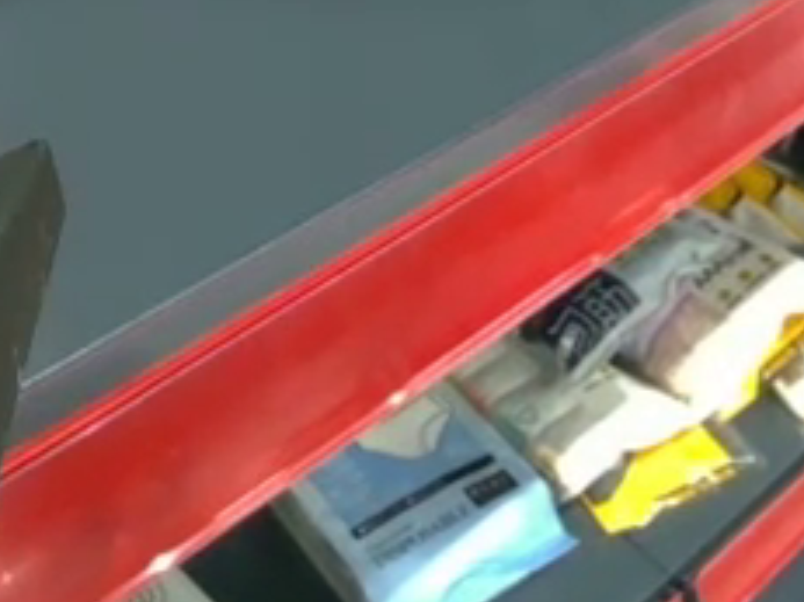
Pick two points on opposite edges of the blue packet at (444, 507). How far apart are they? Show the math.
True span ~ 12.5 cm
Edge pixels: (337, 588), (518, 453)
Apparent span = sqrt((518 - 337)**2 + (588 - 453)**2) = 226 px
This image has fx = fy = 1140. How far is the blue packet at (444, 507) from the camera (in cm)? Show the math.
Distance = focal length * true span / apparent span = 1140 * 12.5 / 226 = 63.1 cm
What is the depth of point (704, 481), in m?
0.681
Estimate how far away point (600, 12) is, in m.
0.306
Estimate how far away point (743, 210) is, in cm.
77.7
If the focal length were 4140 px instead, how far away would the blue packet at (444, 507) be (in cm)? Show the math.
Distance = focal length * true span / apparent span = 4140 * 12.5 / 226 = 229.0 cm
